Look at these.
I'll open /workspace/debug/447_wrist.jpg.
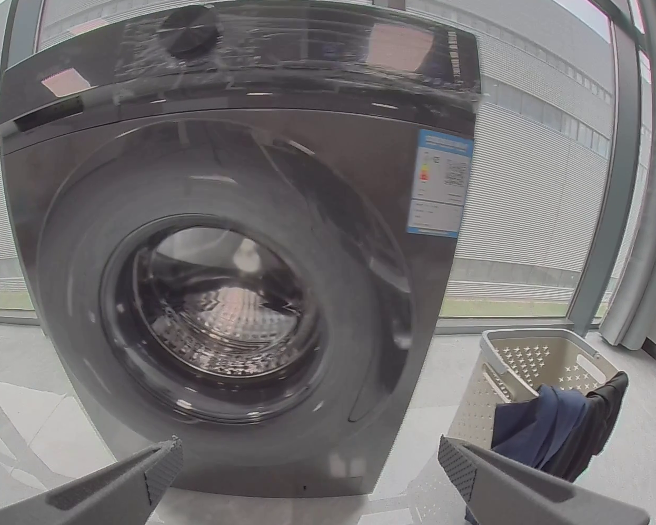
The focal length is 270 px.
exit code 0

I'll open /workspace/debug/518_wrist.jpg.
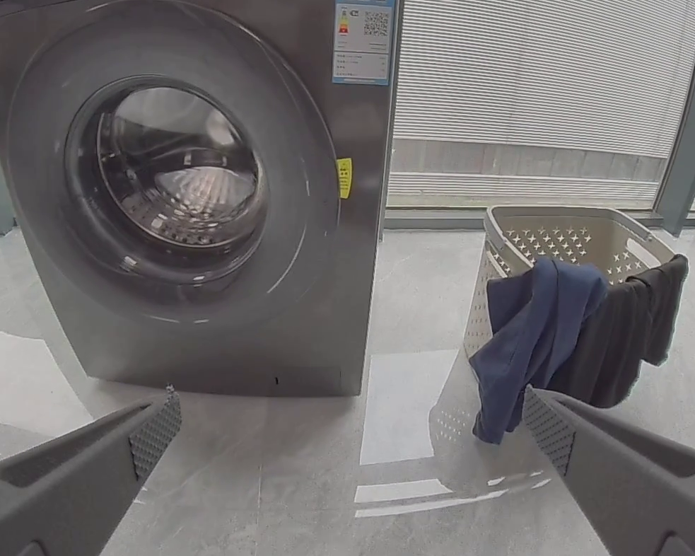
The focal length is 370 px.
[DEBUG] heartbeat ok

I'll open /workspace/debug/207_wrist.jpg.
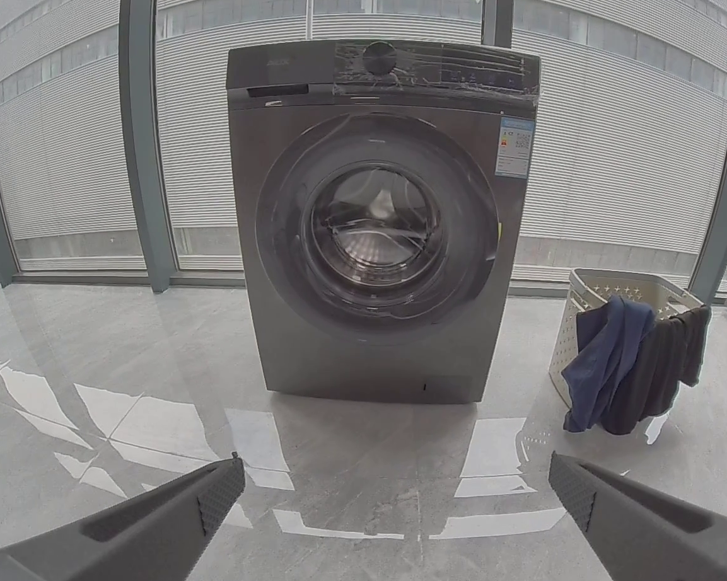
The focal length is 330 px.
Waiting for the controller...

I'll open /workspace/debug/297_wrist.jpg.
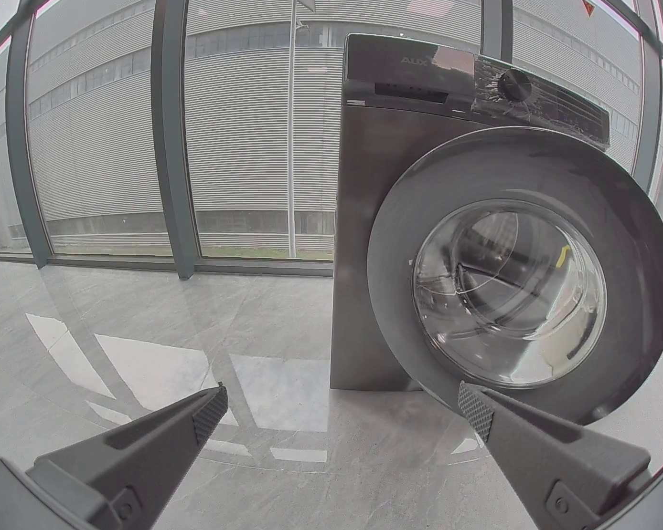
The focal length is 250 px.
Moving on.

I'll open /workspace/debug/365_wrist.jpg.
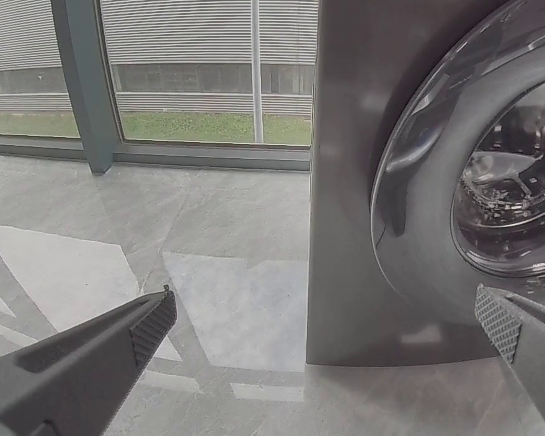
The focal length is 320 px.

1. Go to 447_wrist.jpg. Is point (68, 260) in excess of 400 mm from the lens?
No
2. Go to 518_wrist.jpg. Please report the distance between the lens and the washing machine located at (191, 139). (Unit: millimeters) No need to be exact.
431 mm
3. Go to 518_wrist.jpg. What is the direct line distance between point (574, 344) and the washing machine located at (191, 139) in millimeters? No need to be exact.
659 mm
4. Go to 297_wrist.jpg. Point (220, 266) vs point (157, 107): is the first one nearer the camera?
No
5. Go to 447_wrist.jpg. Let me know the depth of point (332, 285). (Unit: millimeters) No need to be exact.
313 mm
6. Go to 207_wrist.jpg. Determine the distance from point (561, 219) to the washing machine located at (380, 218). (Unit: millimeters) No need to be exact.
1153 mm
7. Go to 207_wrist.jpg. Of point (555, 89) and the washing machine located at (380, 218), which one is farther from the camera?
Point (555, 89)
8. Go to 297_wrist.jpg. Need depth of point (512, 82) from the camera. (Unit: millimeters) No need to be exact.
300 mm
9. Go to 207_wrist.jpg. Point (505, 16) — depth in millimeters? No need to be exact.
893 mm
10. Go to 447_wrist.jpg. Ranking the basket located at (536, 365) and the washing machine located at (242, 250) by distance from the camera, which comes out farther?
The basket
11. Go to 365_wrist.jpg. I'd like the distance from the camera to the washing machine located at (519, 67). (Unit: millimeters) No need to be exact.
194 mm
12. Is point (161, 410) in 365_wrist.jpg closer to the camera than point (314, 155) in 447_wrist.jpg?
No
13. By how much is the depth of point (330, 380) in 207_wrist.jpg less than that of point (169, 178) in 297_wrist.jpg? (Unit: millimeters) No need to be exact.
159 mm
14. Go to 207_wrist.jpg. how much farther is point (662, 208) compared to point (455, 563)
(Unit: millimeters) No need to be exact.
798 mm
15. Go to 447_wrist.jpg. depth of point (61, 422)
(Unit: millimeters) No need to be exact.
514 mm
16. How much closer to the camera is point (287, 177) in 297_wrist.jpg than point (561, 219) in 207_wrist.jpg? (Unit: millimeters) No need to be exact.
230 mm
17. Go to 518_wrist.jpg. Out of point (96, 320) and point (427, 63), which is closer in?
Point (96, 320)
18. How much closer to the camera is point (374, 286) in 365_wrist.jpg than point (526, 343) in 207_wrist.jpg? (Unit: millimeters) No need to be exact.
672 mm
